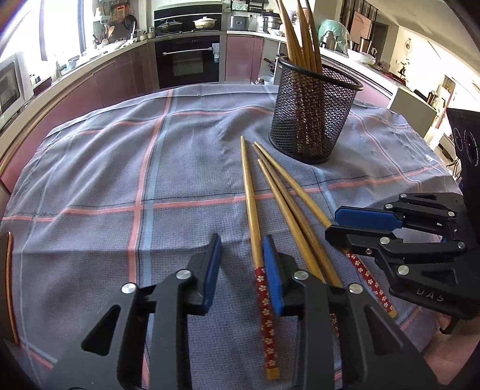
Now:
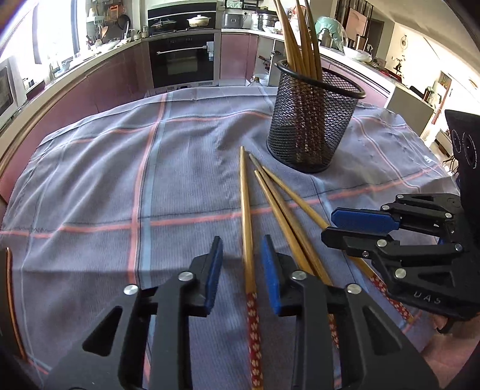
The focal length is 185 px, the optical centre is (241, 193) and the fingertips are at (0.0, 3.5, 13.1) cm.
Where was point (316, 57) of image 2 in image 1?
[316, 54]
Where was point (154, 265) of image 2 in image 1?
[155, 245]
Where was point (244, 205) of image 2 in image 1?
[246, 191]
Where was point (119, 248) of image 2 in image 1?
[121, 229]
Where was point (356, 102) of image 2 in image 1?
[354, 95]
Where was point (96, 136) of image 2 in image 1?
[103, 127]
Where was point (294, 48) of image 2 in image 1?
[295, 45]
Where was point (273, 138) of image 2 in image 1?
[275, 130]
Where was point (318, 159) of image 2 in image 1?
[319, 149]
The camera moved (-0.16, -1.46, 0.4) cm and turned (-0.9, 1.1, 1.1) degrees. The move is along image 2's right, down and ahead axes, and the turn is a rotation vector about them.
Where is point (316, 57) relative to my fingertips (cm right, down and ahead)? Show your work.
In image 1: (316, 54)
Lens distortion: too large to triangulate
Depth by eye: about 15.2 cm
Right of the camera: about 8.3 cm
Down from the camera: about -15.2 cm
From the fingertips = (right, down, depth) - fingertips = (8.3, -15.2, 15.2) - (0.0, 3.5, 13.1) = (8.3, -18.7, 2.1) cm
Between the fingers? no
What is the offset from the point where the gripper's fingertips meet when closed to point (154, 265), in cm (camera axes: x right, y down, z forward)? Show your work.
In image 1: (155, 245)
Lens distortion: too large to triangulate
Depth by eye: about 11.6 cm
Right of the camera: about -6.3 cm
Down from the camera: about 5.2 cm
From the fingertips = (right, down, depth) - fingertips = (-6.3, 5.2, 11.6) - (0.0, 3.5, 13.1) = (-6.3, 1.7, -1.5) cm
Between the fingers? no
